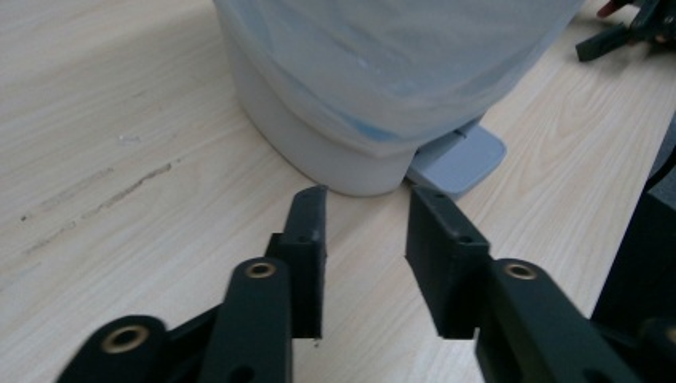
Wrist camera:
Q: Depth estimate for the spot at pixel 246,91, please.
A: 233 mm.
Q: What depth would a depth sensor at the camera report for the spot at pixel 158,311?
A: 182 mm.
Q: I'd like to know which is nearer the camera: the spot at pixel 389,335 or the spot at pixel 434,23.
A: The spot at pixel 434,23.
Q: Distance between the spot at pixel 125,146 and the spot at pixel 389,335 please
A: 219 mm.
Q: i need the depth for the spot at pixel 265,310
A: 59 mm.
